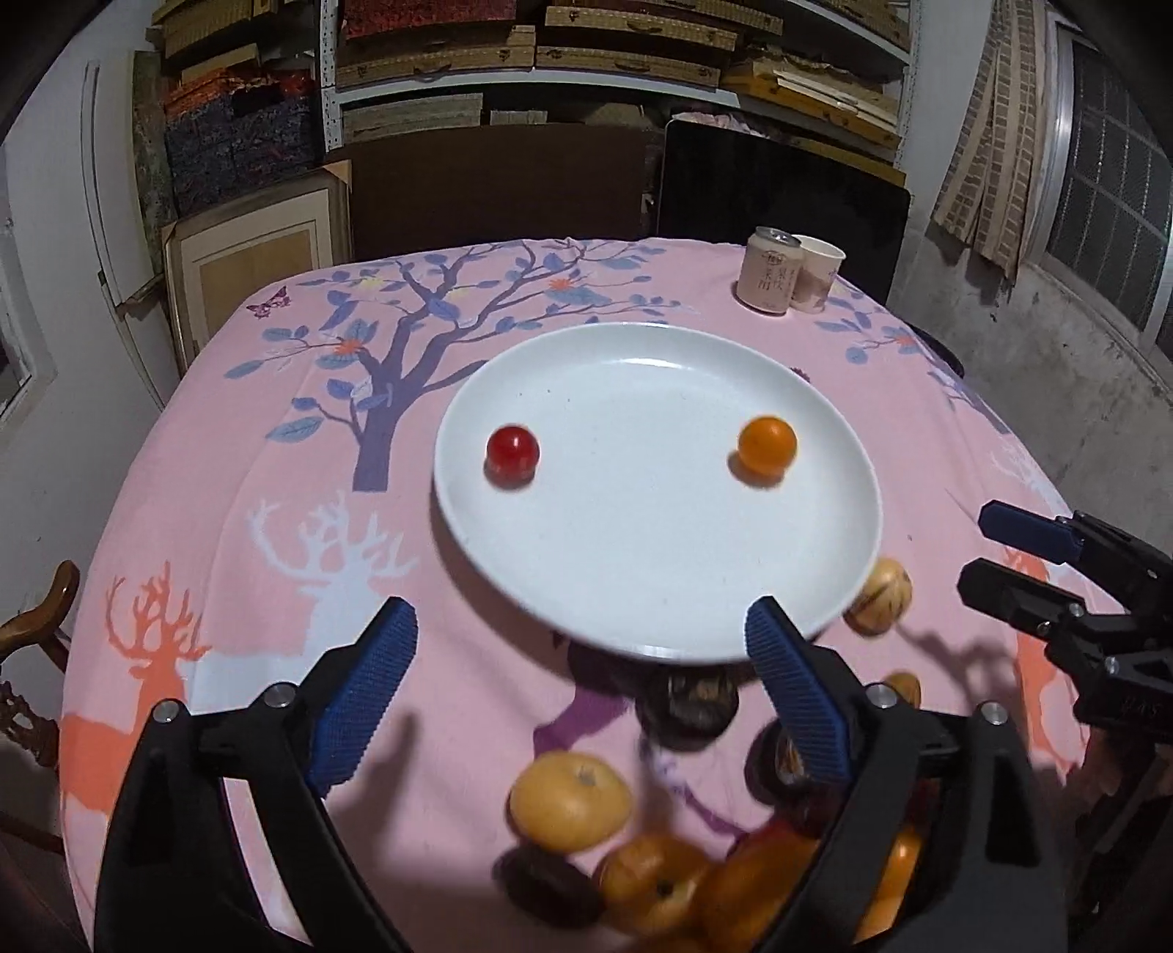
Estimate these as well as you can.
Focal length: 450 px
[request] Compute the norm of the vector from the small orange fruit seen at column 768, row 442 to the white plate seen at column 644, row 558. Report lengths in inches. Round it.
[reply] 4 inches
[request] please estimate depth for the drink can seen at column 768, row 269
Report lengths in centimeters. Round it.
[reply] 42 centimeters
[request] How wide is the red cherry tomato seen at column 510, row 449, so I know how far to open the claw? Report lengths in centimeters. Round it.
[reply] 3 centimeters
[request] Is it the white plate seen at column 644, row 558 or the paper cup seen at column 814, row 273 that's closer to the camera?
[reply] the white plate
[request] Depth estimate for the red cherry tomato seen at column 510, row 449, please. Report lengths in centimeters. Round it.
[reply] 23 centimeters
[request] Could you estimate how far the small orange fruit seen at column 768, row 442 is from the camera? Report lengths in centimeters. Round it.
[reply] 25 centimeters
